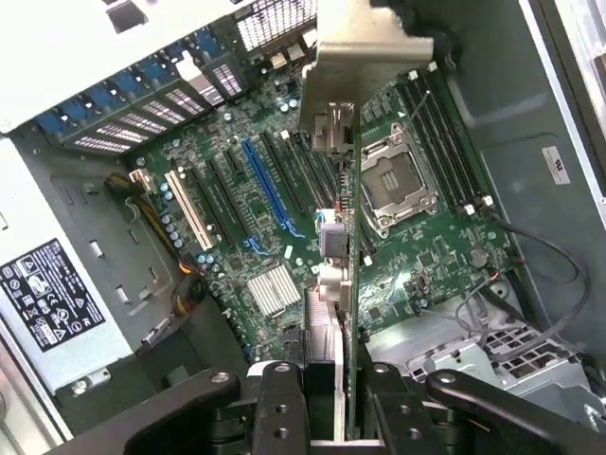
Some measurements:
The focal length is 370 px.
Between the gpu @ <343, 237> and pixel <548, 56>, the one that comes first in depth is the gpu @ <343, 237>.
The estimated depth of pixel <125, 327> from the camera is 26.1cm.
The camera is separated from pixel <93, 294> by 25.1cm.
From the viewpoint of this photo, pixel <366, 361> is 11.9cm away.
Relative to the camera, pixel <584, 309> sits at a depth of 32.8cm.
